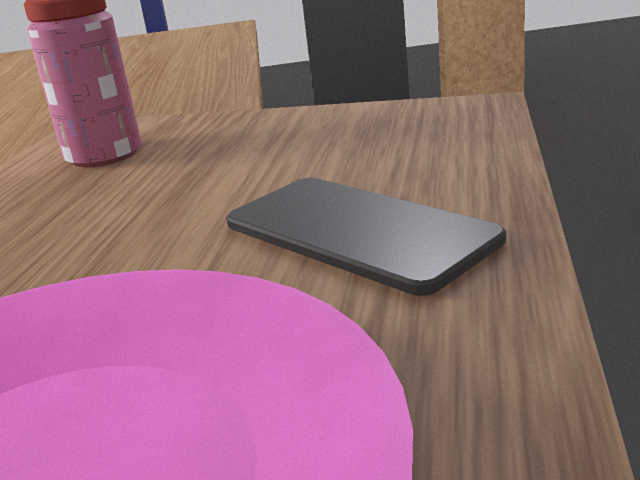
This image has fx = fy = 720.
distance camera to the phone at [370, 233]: 16 in.
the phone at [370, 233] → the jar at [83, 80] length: 11 in.
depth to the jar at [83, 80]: 22 in.
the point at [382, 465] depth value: 9 in.
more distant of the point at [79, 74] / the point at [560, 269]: The point at [79, 74].
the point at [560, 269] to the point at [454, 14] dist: 113 in.
